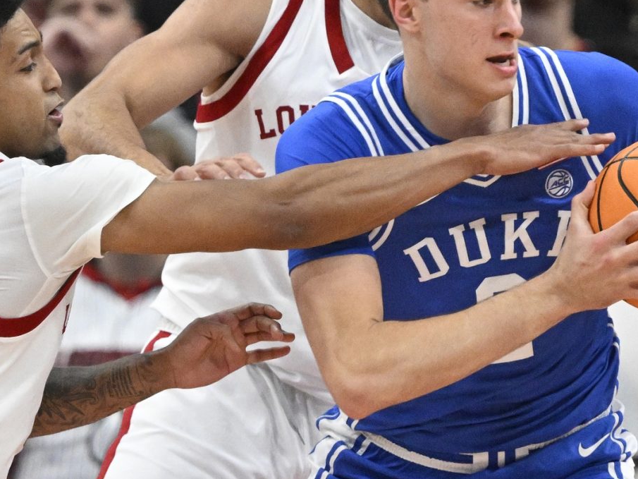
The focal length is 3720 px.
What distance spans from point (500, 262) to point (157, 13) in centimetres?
813

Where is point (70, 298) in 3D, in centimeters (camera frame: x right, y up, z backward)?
(-57, -13, -845)

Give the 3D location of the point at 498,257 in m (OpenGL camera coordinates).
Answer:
(0.43, -0.04, -8.94)

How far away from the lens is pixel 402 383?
826cm

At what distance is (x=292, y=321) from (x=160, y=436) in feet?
1.58

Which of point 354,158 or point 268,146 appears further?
point 268,146

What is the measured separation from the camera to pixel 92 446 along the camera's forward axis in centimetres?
1393

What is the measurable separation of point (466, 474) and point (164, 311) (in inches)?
66.2

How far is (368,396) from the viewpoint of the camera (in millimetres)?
8326

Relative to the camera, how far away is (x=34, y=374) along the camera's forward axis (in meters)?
8.18

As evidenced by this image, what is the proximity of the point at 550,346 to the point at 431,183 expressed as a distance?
0.94 metres

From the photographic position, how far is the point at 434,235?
8933 mm

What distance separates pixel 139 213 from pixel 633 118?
1536 mm

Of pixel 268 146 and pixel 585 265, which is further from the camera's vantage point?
pixel 268 146

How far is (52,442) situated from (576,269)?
6232 mm

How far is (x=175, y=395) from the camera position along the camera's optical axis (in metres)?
10.3

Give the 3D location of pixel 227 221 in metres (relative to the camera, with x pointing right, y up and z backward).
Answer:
(-0.20, 0.04, -8.02)

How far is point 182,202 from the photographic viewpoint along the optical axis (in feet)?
26.3

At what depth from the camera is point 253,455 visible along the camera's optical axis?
33.5 feet

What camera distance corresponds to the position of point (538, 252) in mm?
8960

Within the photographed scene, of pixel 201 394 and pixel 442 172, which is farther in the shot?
pixel 201 394
